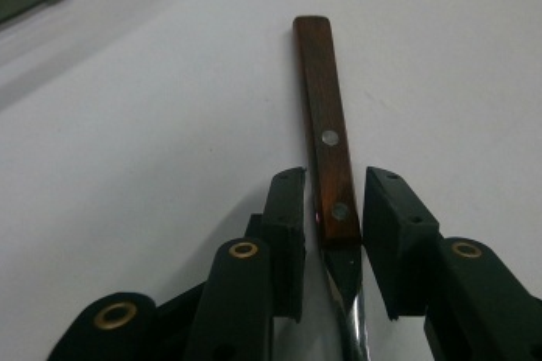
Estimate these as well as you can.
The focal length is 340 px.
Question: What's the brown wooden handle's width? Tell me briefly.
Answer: To fit around the brown wooden handle, the fingers should spread 0.013 meters.

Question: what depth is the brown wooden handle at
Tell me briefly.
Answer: From the viewpoint of this photo, the brown wooden handle is 0.089 meters away.

